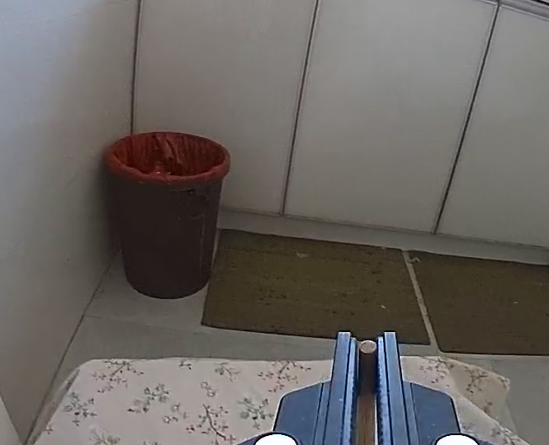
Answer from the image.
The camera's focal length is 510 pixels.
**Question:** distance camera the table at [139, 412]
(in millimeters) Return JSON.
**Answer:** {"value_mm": 521}

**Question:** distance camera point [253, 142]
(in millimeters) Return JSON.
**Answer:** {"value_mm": 1192}

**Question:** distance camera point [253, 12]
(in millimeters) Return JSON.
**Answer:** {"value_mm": 1039}

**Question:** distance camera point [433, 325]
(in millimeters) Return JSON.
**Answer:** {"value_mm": 1096}

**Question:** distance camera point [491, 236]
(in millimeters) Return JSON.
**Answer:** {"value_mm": 1291}

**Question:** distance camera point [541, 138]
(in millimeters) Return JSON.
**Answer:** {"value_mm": 1129}

